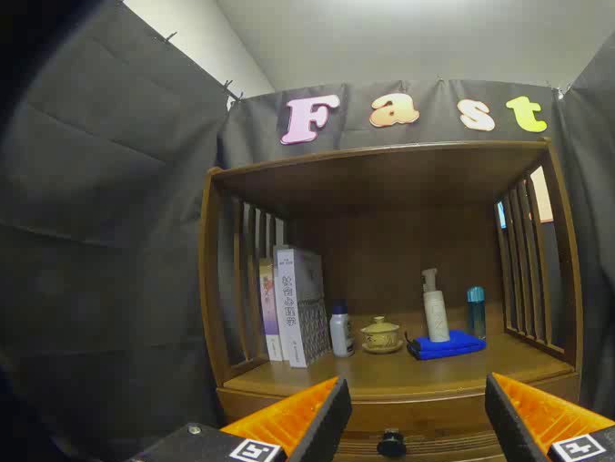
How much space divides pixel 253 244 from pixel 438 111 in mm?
1213

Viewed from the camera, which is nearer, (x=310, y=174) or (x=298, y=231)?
(x=310, y=174)

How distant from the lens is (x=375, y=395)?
34.6cm

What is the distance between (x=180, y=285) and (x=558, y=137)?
1.873m

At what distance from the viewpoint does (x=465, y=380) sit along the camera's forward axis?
0.331 m

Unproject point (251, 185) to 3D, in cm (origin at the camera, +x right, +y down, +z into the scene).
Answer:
(-10.5, -9.3, 53.3)

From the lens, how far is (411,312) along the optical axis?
65.2 centimetres

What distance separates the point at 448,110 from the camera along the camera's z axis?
1263mm

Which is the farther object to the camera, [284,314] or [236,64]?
[236,64]

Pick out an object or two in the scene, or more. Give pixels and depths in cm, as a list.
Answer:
- bench (406, 373): 41.5 cm
- tan lidded pot (382, 335): 54.7 cm
- folded blue cloth (448, 348): 46.5 cm
- slim teal bottle (476, 312): 52.1 cm
- drawer (419, 422): 30.1 cm
- tall white pump bottle (434, 307): 56.0 cm

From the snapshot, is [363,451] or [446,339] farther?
[446,339]

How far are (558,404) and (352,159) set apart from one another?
1.397ft

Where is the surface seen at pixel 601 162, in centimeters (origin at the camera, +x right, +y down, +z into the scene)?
(118.0, -38.6, 76.4)

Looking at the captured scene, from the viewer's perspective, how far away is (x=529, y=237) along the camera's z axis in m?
0.413

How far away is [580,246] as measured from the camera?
87.5cm

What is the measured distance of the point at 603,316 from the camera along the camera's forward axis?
698 millimetres

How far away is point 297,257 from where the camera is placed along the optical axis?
1.864 feet

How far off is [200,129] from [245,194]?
3.265ft
